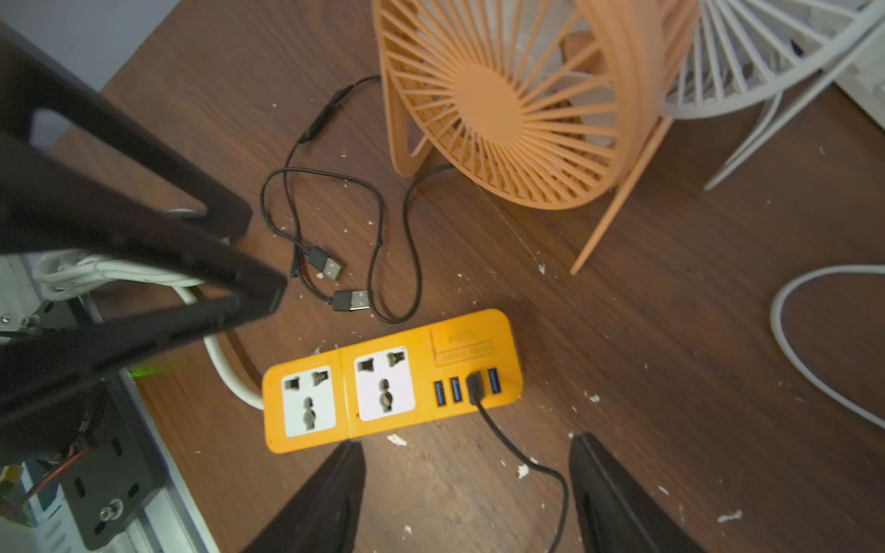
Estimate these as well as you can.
three-part fingertip move to the orange fan = Right by 2.9 centimetres / up by 9.6 centimetres / forward by 7.7 centimetres.
fingertip approach offset of the black USB plug @ (327, 266) = 14.9 centimetres.
the orange-yellow power strip offset left or right of the jaws = Left by 3.7 centimetres.
remaining TCP advance to the orange-yellow power strip = 7.4 centimetres.
the black USB plug @ (327, 266) sideways correction = Left by 9.3 centimetres.
